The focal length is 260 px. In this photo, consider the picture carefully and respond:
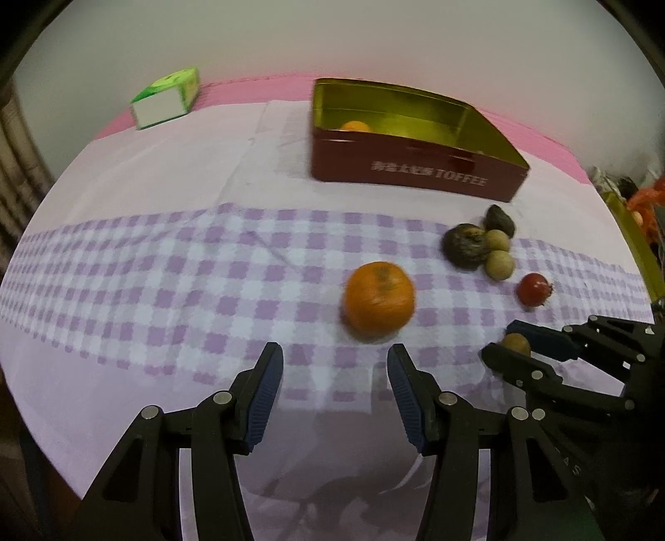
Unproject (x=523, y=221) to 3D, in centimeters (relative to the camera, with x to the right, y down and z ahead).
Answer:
(21.1, -6.7, 22.1)

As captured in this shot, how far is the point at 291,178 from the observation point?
215mm

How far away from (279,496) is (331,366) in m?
0.083

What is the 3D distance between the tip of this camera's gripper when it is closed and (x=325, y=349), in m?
0.015

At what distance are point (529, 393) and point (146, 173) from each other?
388 mm

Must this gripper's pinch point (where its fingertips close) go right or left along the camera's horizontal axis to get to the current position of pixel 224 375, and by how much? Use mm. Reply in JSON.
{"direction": "left", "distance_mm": 61}

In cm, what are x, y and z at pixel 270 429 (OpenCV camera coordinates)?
(-3.4, 8.0, 11.9)

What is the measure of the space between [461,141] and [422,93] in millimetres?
91

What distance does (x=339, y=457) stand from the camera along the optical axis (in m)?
0.114

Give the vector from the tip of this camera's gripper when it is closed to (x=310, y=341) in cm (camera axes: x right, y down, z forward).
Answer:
(-1.3, 0.0, 1.6)

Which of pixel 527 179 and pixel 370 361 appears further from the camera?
pixel 527 179

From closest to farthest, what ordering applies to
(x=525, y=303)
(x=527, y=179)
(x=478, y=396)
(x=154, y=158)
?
(x=478, y=396) → (x=525, y=303) → (x=154, y=158) → (x=527, y=179)

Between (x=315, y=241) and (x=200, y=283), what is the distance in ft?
0.282

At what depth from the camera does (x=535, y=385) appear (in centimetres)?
9.3

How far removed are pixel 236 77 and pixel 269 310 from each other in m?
0.522

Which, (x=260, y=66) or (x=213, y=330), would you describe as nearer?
(x=213, y=330)

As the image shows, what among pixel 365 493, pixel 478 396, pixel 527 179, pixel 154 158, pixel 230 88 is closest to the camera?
pixel 365 493

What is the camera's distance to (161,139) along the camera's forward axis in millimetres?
257

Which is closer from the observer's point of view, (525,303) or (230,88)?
(525,303)

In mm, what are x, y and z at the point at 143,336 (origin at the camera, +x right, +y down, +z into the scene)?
(-127, 36, 133)

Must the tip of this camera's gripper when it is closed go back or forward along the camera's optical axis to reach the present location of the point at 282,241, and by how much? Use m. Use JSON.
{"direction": "forward", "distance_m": 0.047}

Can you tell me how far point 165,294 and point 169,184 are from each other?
0.131 meters

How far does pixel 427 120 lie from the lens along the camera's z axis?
0.314 meters

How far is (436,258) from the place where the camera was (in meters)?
0.183

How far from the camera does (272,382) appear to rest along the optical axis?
0.332 feet

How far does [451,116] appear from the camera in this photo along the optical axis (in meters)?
0.300

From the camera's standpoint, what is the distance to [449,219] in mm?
207
